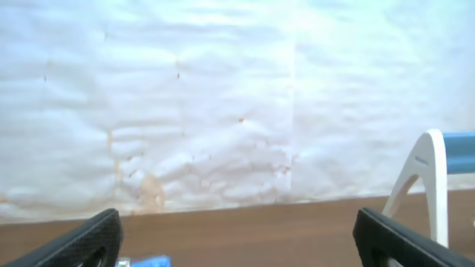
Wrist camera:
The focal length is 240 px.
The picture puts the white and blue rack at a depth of 39.8 centimeters.
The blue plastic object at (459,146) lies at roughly 41.1 centimeters from the camera.
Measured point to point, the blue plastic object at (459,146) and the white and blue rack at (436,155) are 5.4 centimeters apart.
